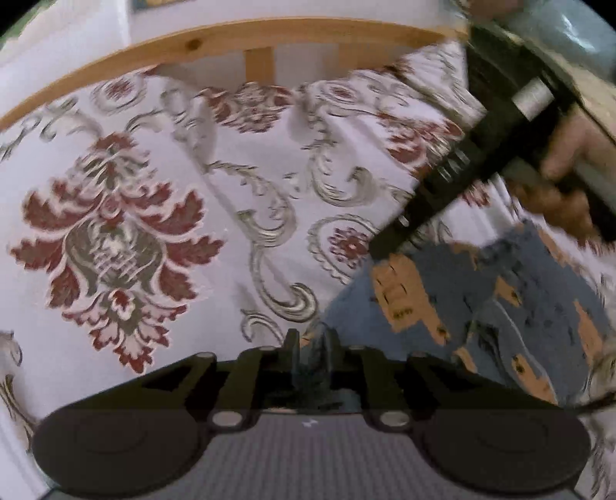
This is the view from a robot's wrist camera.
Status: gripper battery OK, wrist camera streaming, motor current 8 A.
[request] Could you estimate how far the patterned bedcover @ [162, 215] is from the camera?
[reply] 196 millimetres
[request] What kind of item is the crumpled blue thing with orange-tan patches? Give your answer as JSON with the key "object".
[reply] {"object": "piece of clothing"}
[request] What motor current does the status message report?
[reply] 8 A
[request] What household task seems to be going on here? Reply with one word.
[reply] Laundry
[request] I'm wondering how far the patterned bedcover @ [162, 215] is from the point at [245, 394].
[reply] 175 millimetres
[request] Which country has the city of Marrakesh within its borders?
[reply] Marrakesh is in Morocco.
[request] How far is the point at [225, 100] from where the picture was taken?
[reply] 313 millimetres
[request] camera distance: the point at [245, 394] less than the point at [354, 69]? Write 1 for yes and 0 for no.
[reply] 1
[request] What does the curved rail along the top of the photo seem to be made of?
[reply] The curved rail seems to be made of wood.
